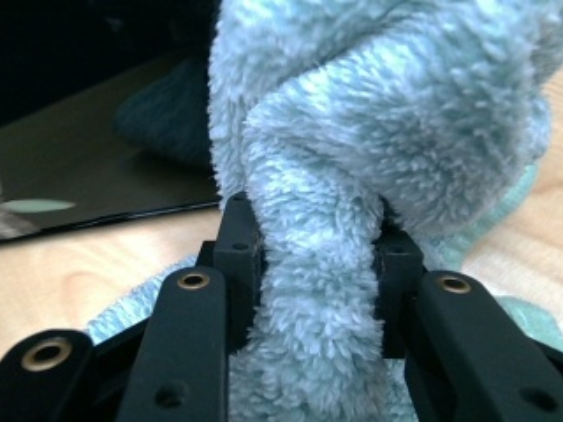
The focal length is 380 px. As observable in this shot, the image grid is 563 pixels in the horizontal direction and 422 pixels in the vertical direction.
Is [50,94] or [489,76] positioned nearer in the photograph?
[489,76]

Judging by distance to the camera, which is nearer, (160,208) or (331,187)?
(331,187)

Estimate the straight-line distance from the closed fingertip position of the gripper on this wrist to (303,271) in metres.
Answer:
0.035

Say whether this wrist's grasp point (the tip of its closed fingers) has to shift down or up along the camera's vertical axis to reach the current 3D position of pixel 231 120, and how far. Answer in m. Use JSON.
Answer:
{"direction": "up", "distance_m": 0.026}

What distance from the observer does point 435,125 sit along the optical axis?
0.070m

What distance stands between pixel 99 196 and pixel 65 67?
46 millimetres

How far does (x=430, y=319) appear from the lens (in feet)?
0.224

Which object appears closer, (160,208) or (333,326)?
(333,326)

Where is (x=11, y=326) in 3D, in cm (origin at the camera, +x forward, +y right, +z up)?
(11.7, -8.5, -3.6)

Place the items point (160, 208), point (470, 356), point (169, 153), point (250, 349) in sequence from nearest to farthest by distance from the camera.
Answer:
point (470, 356), point (250, 349), point (169, 153), point (160, 208)

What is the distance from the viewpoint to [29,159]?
0.104 m

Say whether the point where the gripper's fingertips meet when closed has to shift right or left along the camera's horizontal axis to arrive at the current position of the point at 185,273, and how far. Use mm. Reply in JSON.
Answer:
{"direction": "left", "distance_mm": 24}

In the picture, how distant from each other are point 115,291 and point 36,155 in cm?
4.7

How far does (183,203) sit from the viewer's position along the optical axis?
129mm

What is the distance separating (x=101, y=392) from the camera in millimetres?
61

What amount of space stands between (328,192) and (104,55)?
0.060 meters

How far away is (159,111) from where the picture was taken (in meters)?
0.094

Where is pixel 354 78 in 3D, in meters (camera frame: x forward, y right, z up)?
(0.072, 0.014, 0.025)

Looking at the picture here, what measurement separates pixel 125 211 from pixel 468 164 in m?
0.105

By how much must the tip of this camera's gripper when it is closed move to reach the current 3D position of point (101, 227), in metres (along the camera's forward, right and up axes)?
(0.020, -0.069, 0.001)

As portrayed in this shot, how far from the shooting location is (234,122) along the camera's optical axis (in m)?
0.084

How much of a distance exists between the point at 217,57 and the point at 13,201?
86mm

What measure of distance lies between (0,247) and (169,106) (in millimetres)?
96

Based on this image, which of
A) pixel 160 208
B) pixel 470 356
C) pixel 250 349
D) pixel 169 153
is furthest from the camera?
pixel 160 208

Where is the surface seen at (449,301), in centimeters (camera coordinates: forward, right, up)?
(6.8, 3.0, -1.6)

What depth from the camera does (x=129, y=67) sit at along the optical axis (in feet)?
0.295

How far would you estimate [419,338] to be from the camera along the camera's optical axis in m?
0.073
